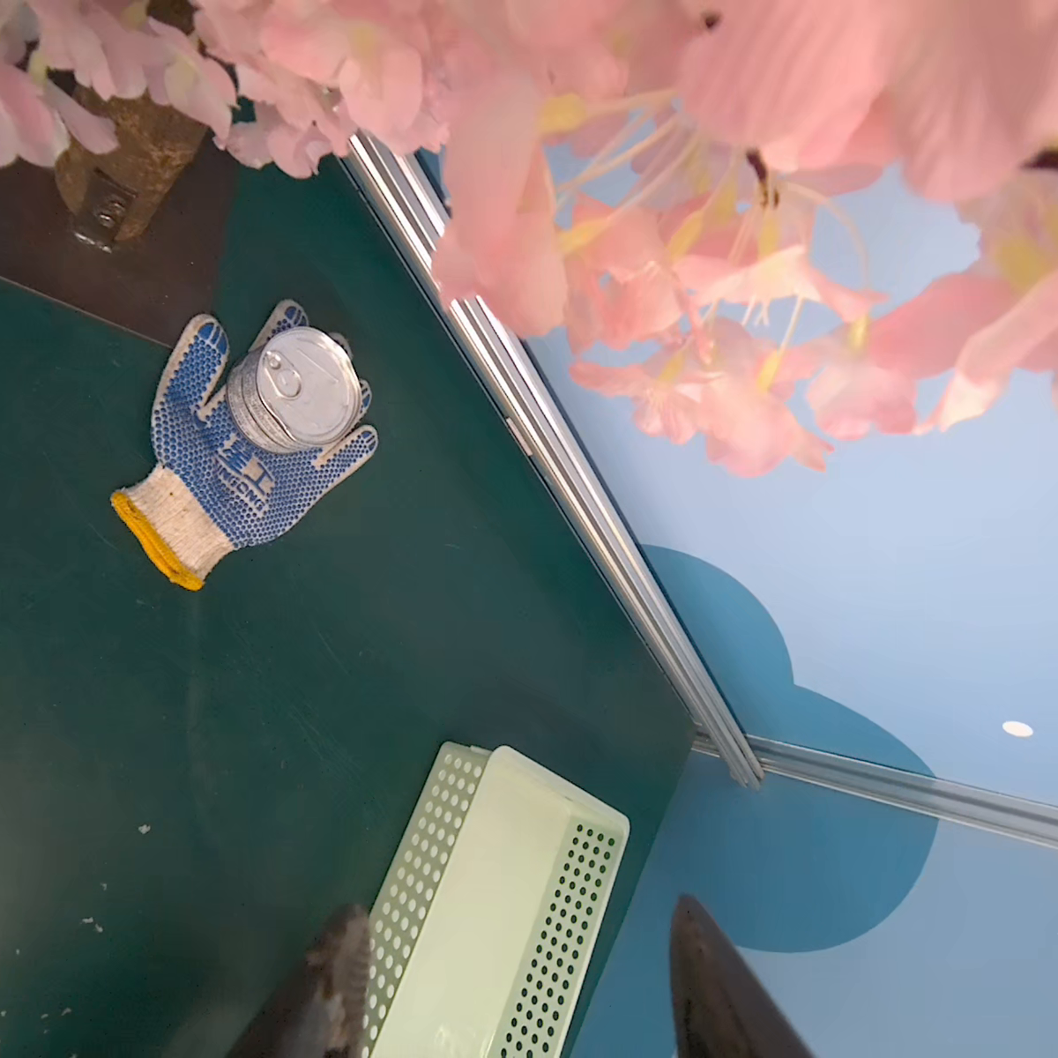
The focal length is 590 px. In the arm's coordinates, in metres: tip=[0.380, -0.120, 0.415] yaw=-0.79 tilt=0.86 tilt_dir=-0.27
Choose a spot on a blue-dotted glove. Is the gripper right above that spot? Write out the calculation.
Blue-dotted glove: at (227, 494)
Spot straight below the gripper: (71, 624)
Error right in the picture ≈ 0.093 m
Error up in the picture ≈ 0.078 m
Picture right, in the arm's axes = (cos(yaw), sin(yaw)) = (cos(-0.79), sin(-0.79)) = (0.704, -0.710)
Picture up, in the arm's axes = (-sin(yaw), cos(yaw)) = (0.710, 0.704)
Move = error right * picture right + error up * picture up = 0.093 * (0.704, -0.710) + 0.078 * (0.710, 0.704) = (0.121, -0.011) m
Target = tip + move = (0.380, -0.120) + (0.121, -0.011) = (0.501, -0.131) m
Distance to move = sqrt(0.121^2 + (-0.011)^2) = 0.121 m
Lined up (within 0.02 m)? 0.121 >= 0.02, so no
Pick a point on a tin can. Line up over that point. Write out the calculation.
Tin can: at (292, 391)
Spot straight below the gripper: (71, 624)
Error right in the picture ≈ 0.117 m
Error up in the picture ≈ 0.141 m
Picture right, in the arm's axes = (cos(yaw), sin(yaw)) = (cos(-0.79), sin(-0.79)) = (0.704, -0.710)
Picture up, in the arm's axes = (-sin(yaw), cos(yaw)) = (0.710, 0.704)
Move = error right * picture right + error up * picture up = 0.117 * (0.704, -0.710) + 0.141 * (0.710, 0.704) = (0.182, 0.016) m
Target = tip + move = (0.380, -0.120) + (0.182, 0.016) = (0.562, -0.104) m
Distance to move = sqrt(0.182^2 + 0.016^2) = 0.183 m
Lined up before the move (within 0.02 m)? 0.183 >= 0.02, so no
